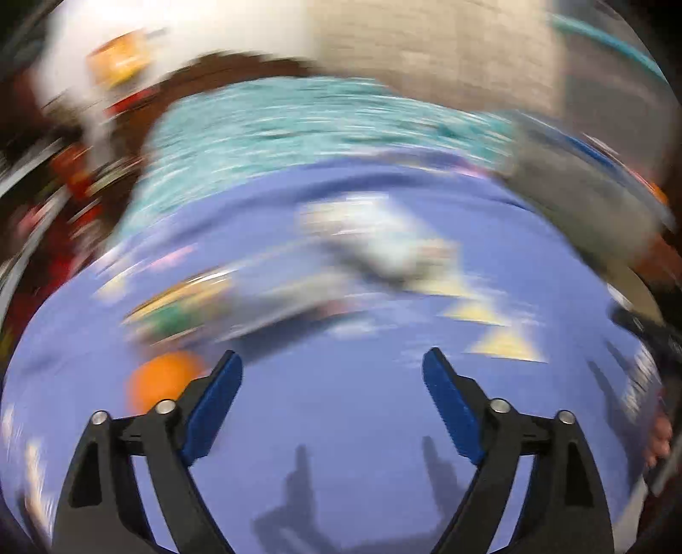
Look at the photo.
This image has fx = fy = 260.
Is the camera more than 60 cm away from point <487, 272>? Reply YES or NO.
NO
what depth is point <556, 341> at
20.0 cm
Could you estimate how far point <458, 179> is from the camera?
43.7 cm
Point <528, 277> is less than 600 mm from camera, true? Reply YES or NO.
YES
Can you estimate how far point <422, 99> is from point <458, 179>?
123.8 cm
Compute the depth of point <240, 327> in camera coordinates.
24.5 cm
